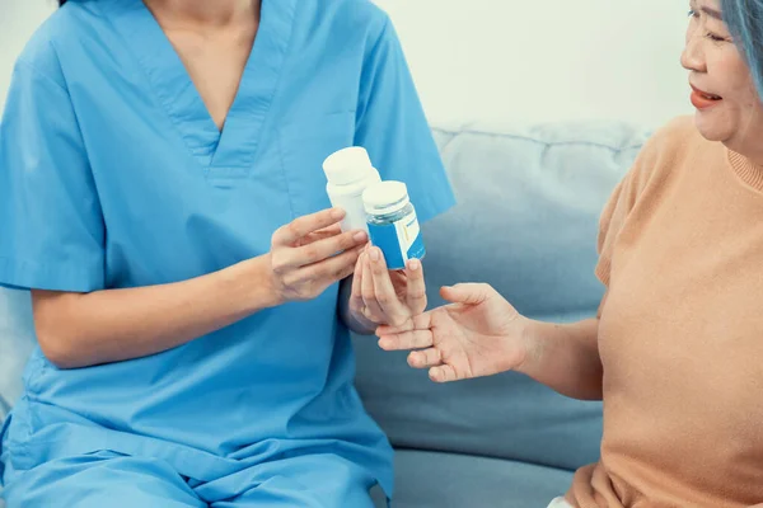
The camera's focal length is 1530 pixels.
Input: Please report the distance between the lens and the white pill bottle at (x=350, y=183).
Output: around 153.2 cm
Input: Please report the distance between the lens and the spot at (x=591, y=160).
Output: around 201.3 cm
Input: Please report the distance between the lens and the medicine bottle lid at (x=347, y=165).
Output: around 152.1 cm
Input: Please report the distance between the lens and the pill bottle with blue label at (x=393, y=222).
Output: around 149.0 cm
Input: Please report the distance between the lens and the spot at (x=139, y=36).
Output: around 172.7 cm
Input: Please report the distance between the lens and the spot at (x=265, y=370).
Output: around 178.2 cm
